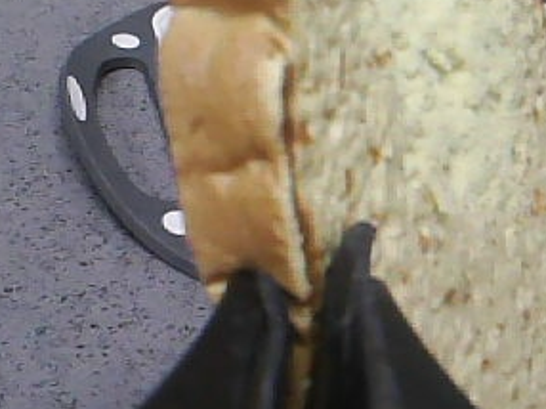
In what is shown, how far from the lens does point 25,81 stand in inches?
19.15

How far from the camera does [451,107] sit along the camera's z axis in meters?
0.154

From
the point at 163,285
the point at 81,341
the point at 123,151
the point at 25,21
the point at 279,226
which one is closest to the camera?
the point at 279,226

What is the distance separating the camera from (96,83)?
0.477 metres

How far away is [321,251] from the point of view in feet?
0.393

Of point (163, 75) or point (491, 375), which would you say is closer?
point (163, 75)

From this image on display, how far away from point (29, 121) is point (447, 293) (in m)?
0.348

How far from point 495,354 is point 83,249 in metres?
0.267

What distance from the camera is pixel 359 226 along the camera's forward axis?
5.01 inches

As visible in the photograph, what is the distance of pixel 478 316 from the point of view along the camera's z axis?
158 mm

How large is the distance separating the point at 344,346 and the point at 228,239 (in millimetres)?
24

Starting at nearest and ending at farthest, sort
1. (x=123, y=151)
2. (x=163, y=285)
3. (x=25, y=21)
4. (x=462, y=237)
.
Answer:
(x=462, y=237) < (x=163, y=285) < (x=123, y=151) < (x=25, y=21)

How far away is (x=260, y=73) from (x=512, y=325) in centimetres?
8.0

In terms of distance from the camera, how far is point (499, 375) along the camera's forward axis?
16.3 cm

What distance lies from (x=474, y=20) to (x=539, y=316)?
5.7 centimetres

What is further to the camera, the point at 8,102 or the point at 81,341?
the point at 8,102

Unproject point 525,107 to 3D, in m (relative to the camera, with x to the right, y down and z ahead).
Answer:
(0.047, -0.018, 0.172)

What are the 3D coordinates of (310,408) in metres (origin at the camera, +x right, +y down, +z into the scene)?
(0.005, 0.025, 0.116)

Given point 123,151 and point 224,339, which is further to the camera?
point 123,151

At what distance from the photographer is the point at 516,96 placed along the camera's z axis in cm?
17.0

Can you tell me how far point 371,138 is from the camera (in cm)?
13.2

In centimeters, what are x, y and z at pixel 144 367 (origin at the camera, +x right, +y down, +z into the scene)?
(-4.8, 6.1, 36.1)

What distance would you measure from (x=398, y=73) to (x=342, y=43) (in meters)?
0.019
